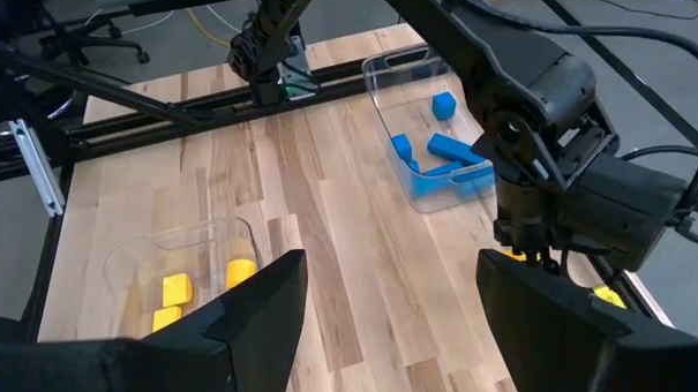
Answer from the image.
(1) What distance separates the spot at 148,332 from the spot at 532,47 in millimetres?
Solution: 529 millimetres.
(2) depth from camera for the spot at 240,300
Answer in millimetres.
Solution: 74 millimetres.
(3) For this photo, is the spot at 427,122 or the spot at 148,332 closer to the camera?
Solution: The spot at 148,332.
